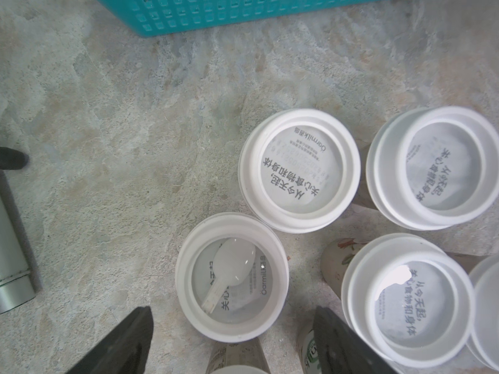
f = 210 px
In a left-right mirrored copy of this photo, which side shows the grey metal cylinder at <16, 291>, left or right?
=> right
If this photo were flipped top-to-bottom, on which side would the grey metal cylinder at <16, 291> appear, left or right?
=> left
